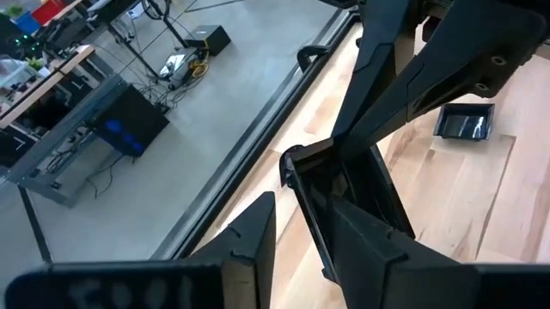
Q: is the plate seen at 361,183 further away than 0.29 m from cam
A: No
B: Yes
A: A
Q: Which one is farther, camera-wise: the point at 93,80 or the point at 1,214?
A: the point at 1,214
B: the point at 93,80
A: A
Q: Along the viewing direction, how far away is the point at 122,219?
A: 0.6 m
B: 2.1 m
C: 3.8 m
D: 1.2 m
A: B
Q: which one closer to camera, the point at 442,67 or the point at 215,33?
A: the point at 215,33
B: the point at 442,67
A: B
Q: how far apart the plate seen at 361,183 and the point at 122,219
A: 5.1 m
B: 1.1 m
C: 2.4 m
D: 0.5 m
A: C
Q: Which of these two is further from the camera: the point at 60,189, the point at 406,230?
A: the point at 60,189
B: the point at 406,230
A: A
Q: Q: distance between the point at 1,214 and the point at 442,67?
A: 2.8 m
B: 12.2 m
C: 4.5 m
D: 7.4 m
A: C
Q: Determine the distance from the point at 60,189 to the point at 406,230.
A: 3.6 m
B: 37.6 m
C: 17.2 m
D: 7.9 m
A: A
